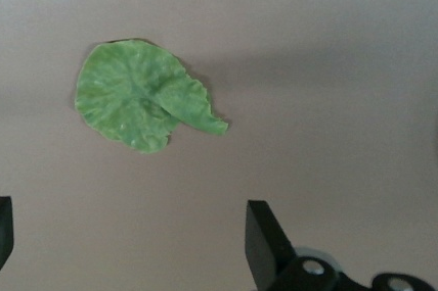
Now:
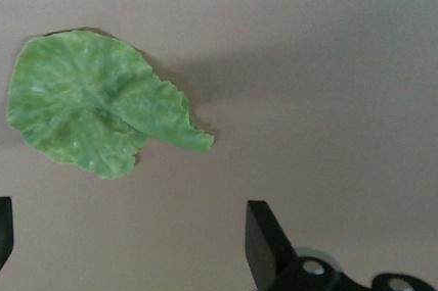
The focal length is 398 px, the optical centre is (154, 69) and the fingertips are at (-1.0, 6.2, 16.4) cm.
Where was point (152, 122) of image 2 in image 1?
[183, 110]
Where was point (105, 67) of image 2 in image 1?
[151, 68]
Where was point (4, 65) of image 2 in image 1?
[74, 64]
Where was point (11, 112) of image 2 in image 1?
[78, 99]
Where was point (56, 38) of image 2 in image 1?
[118, 45]
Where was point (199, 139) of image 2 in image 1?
[216, 125]
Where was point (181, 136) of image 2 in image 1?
[204, 122]
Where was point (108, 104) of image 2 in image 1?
[152, 95]
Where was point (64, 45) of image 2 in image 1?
[123, 50]
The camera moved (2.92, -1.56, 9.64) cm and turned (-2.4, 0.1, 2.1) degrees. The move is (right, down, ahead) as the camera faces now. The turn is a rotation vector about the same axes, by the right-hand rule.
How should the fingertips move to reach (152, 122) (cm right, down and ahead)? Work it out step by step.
In image 1: (183, 110)
Lens distortion: small
With the camera's turn undone = (183, 110) rotated by (2.4, -0.1, -2.1) degrees = (183, 92)
Disparity in x = 183 - 152 = 31 px
Pixels from centre = 183 - 154 = 29 px
Depth = (focal length * move right - pixels from centre * move ahead) / disparity = (398 * 2.92 - 29 * 9.64) / 31 = (1162.16 - 279.56) / 31 = 882.6 / 31 = 28.5 cm
Right of the camera = (x - centre x) * depth / focal length = (152 - 154) * 28.5 / 398 = -0.1 cm
Down from the camera = (y - centre y) * depth / focal length = (122 - 69) * 28.5 / 398 = 3.8 cm
Offset = (right, down, depth) - fingertips = (-0.1, 3.8, 28.5) - (-1.0, 6.2, 16.4) = (0.9, -2.4, 12.1) cm
Would closing now pinch that exact spot? no
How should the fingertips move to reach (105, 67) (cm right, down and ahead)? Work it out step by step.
In image 1: (151, 68)
Lens distortion: small
With the camera's turn undone = (151, 68) rotated by (2.4, -0.1, -2.1) degrees = (150, 51)
Disparity in x = 150 - 105 = 45 px
Pixels from centre = 150 - 154 = -4 px
Depth = (focal length * move right - pixels from centre * move ahead) / disparity = (398 * 2.92 - (-4) * 9.64) / 45 = (1162.16 - (-38.56)) / 45 = 1200.72 / 45 = 26.7 cm
Right of the camera = (x - centre x) * depth / focal length = (105 - 154) * 26.7 / 398 = -3.3 cm
Down from the camera = (y - centre y) * depth / focal length = (67 - 69) * 26.7 / 398 = -0.1 cm
Offset = (right, down, depth) - fingertips = (-3.3, -0.1, 26.7) - (-1.0, 6.2, 16.4) = (-2.3, -6.3, 10.3) cm
Would closing now pinch that exact spot? no
